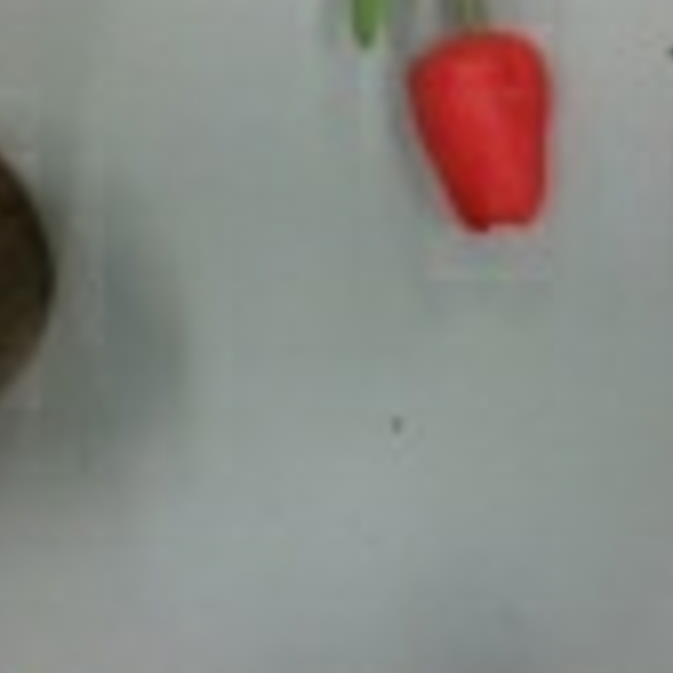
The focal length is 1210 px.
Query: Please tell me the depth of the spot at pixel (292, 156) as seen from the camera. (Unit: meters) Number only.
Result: 0.316
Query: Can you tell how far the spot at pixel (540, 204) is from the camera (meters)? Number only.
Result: 0.288
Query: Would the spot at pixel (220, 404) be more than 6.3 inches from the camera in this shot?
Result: Yes
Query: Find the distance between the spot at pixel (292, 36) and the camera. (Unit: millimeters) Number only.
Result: 307
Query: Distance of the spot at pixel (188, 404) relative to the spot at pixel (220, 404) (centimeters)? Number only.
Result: 0.9
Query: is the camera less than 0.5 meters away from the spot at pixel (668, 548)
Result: Yes
